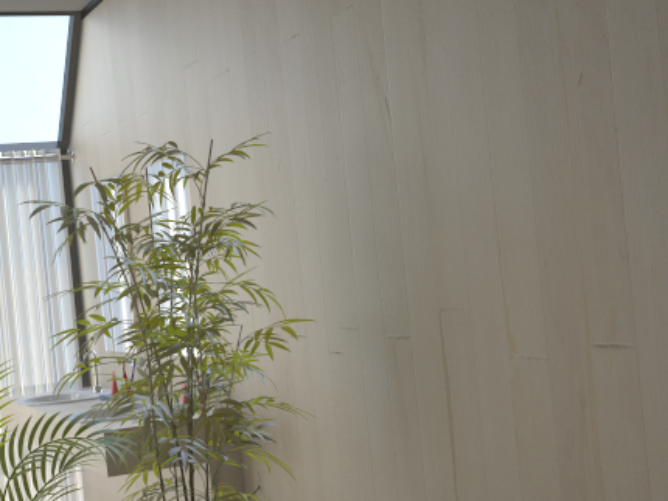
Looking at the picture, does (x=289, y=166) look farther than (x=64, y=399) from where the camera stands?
No

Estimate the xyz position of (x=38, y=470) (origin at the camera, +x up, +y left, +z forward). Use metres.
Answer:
(-1.21, 1.62, 7.58)

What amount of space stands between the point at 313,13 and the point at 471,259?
48.0 inches

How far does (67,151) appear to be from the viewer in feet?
25.6

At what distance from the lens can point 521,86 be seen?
324 centimetres

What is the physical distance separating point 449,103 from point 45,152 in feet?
14.9

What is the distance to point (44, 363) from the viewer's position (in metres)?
7.60

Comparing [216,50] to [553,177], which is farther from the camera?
[216,50]

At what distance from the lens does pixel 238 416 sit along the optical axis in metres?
3.90

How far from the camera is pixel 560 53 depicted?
3.08m

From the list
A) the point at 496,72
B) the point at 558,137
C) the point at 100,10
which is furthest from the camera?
the point at 100,10

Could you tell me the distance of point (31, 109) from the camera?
17.5m

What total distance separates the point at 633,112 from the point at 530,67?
0.42 meters

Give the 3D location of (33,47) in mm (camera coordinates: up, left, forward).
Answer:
(2567, 3786, 17555)

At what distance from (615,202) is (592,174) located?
0.34 ft

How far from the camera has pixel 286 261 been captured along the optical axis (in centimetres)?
478

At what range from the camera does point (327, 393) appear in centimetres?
453

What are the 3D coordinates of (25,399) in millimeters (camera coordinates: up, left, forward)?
(-754, 1555, 7005)

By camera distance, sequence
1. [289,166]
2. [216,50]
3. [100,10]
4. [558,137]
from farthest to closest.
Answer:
[100,10] → [216,50] → [289,166] → [558,137]

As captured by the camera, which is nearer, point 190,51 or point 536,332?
point 536,332

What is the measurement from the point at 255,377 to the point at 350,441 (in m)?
0.88

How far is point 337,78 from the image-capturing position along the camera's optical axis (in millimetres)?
4237

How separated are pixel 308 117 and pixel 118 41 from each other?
2393mm
